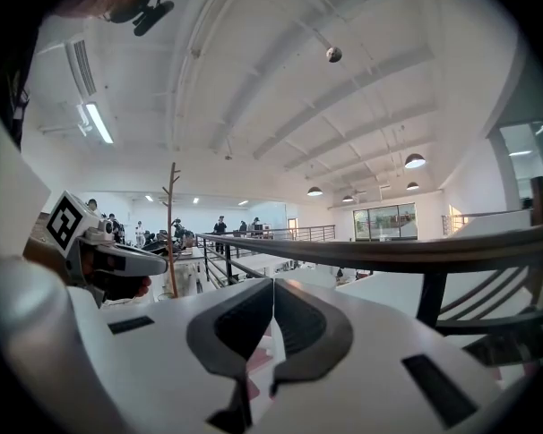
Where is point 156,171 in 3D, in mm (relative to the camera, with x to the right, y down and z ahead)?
(-3297, -1287, 3106)

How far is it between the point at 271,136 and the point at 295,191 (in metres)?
2.590

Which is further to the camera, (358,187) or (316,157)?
(358,187)

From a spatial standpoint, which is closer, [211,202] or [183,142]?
[183,142]

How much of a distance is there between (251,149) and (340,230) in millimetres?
4961

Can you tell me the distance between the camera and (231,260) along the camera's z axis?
1.232m

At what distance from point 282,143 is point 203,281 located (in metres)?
4.280

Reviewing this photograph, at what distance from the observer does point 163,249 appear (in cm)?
165.4

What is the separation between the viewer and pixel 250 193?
185.23 inches

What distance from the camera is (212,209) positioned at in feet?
18.050

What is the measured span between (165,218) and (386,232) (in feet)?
31.734

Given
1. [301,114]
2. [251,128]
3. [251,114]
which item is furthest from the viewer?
[251,128]

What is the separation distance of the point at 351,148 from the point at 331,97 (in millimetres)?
2152

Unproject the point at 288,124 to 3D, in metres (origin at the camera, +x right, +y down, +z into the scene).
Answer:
(0.459, -2.499, 3.222)

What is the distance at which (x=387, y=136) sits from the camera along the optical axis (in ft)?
9.514

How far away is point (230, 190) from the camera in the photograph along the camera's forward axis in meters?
4.338

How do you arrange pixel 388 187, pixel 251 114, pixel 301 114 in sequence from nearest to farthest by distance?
pixel 251 114
pixel 301 114
pixel 388 187

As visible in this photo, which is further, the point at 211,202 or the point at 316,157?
the point at 211,202

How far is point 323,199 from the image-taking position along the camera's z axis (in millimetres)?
6142

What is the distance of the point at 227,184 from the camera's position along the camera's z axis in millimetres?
4265

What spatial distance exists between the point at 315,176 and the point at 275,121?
3.202 metres

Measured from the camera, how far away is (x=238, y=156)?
4381 millimetres

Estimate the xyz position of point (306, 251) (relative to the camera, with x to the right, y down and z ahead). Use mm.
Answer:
(134, 133, 496)
